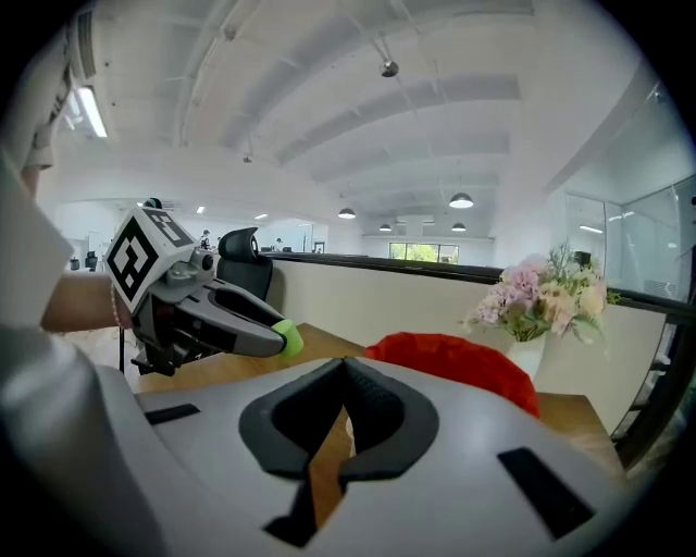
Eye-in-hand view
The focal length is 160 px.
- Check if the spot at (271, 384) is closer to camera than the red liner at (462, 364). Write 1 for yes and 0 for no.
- 1
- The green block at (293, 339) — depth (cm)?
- It's 16.1 cm away.
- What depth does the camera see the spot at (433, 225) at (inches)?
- Somewhere near 210.6 in.
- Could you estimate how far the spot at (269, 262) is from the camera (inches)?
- Around 26.7 in.
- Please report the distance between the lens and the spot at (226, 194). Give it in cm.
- About 337.2 cm.
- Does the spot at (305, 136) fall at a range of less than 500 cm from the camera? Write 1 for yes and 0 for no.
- 1
